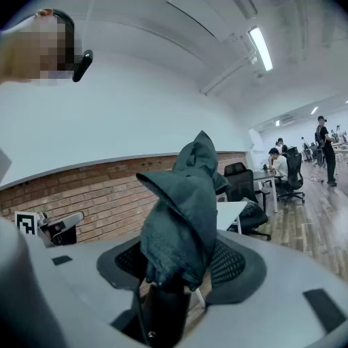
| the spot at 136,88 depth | 939 mm. |
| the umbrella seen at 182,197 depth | 80 mm. |
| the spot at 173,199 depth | 78 mm. |
